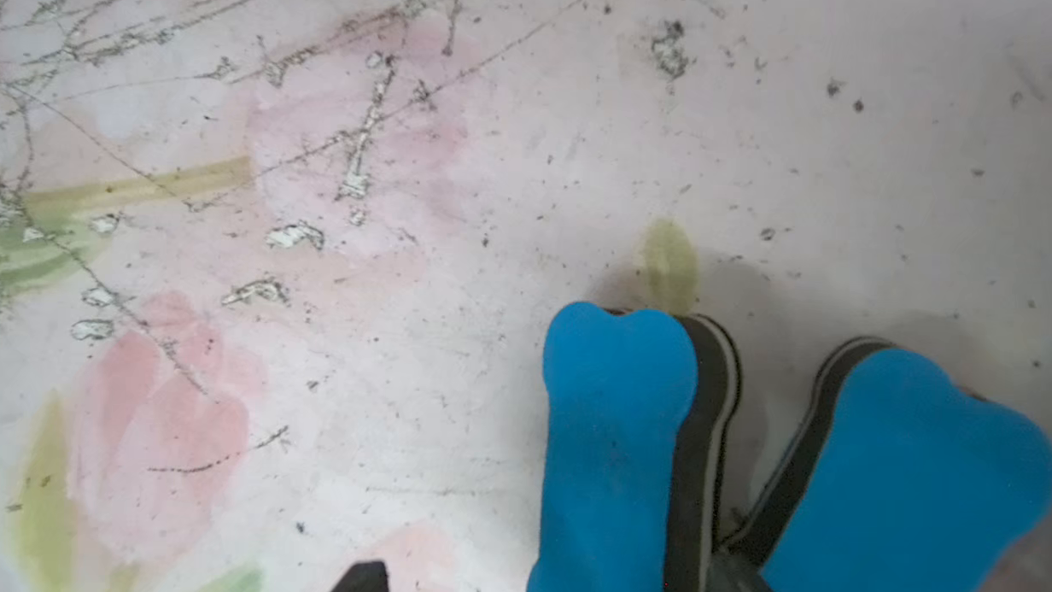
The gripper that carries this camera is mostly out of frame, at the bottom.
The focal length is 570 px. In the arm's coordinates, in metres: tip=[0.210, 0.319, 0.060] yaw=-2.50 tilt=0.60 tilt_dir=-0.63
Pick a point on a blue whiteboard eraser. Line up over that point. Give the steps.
Blue whiteboard eraser: at (607, 518)
Going straight down, the gripper lands at: (565, 542)
Error right in the picture ≈ 0.009 m
Error up in the picture ≈ 0.006 m
Picture right, in the arm's axes = (cos(yaw), sin(yaw)) = (cos(-2.50), sin(-2.50)) = (-0.801, -0.598)
Picture up, in the arm's axes = (-sin(yaw), cos(yaw)) = (0.598, -0.801)
Move = error right × picture right + error up × picture up = 0.009 × (-0.801, -0.598) + 0.006 × (0.598, -0.801) = (-0.004, -0.010) m
Goal = tip + move = (0.210, 0.319) + (-0.004, -0.010) = (0.206, 0.309) m
Length of the move = √((-0.004)² + (-0.010)²) = 0.011 m
Already lined up (within 0.02 m)? 0.011 < 0.02, so yes
